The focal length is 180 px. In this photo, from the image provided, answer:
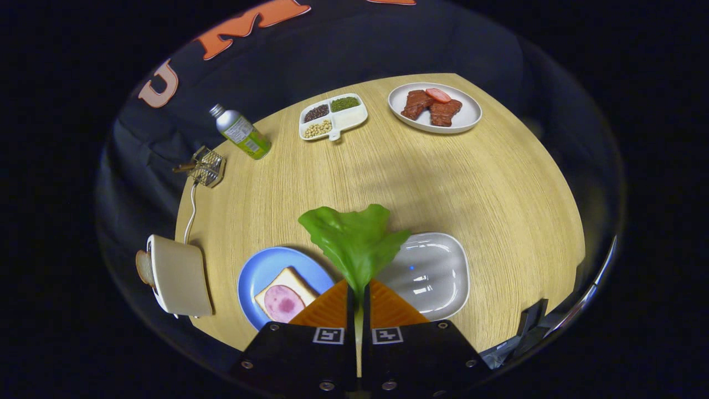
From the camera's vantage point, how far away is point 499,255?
0.643 feet

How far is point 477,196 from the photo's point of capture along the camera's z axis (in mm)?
238

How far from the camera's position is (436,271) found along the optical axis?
0.206 metres

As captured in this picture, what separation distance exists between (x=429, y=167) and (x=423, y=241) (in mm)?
140

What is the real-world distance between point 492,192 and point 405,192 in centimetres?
14.5

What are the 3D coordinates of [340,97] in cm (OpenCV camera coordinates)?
(-5.1, -33.5, 40.1)

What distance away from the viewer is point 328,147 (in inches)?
13.57

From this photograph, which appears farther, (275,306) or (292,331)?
(275,306)

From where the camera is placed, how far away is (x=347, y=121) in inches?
13.87

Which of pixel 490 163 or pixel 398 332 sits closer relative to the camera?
pixel 398 332

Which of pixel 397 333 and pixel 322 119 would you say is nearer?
pixel 397 333

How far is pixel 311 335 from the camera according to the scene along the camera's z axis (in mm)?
62

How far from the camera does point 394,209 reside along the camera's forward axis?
265 mm

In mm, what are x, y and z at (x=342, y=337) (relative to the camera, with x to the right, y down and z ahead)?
(-8, 68, 62)

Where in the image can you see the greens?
(354, 241)

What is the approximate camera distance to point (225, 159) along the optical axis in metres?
0.435

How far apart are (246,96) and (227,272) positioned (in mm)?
624

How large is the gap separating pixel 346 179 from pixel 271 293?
25.0 cm
